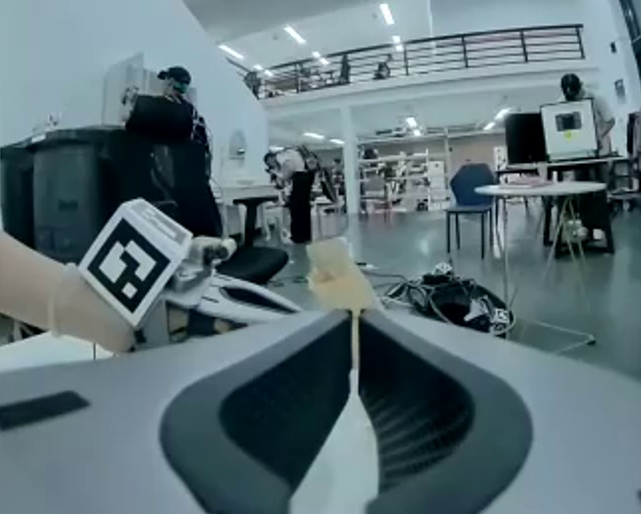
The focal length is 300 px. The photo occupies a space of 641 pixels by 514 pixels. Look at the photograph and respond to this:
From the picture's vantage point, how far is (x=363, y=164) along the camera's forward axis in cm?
575.2

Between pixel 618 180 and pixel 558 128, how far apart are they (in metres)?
3.656

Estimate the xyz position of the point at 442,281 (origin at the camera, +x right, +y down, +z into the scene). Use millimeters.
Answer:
(655, 156, 1586)

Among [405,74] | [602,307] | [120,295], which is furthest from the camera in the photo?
[405,74]

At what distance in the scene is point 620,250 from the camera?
5.941 feet

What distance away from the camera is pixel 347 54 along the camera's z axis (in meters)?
5.703

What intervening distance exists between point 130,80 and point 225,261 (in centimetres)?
215.7

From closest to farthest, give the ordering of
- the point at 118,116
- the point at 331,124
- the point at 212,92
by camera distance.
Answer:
the point at 118,116 < the point at 212,92 < the point at 331,124

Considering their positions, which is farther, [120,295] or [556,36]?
[556,36]

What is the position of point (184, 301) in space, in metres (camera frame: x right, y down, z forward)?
(-0.105, 0.038, 0.236)

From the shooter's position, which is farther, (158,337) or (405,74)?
(405,74)

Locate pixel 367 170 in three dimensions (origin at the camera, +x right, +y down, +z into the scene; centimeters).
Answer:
(91.9, -169.8, 574.5)

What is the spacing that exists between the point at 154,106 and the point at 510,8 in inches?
272.28

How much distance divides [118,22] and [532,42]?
6.848 m

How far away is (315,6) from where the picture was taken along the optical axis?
17.849ft

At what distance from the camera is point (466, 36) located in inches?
177.50

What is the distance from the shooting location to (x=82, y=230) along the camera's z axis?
1182 mm

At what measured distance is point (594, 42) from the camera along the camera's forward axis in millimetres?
3226

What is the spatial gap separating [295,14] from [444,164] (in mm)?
5089

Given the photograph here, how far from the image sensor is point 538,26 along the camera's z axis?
3821 millimetres

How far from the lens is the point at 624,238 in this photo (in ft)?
6.680

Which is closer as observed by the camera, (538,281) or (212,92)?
(538,281)

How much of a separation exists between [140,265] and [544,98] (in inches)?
282.25
